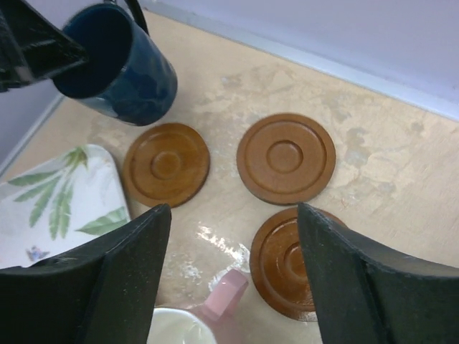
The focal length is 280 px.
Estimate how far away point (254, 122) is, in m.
0.34
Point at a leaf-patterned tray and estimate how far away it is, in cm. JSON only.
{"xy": [66, 202], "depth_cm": 35.3}
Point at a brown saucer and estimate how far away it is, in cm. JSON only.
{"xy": [166, 166], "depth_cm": 34.3}
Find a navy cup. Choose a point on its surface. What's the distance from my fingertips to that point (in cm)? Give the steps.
Where the fingertips would meet: pixel (232, 210), depth ≈ 14.9 cm
Navy cup: pixel (126, 82), depth ≈ 23.6 cm
Ahead = object depth - fingertip depth = 23.6 - 14.9 = 8.7 cm
Right of the fingertips ≈ -9.0 cm
Down from the fingertips ≈ -9.7 cm
Distance = √(ahead² + right² + down²) = √(8.7² + (-9.0)² + (-9.7)²) = 15.8 cm
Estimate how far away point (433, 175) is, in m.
0.29
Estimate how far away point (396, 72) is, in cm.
33.4
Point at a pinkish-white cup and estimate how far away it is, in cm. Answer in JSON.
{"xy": [206, 324], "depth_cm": 18.2}
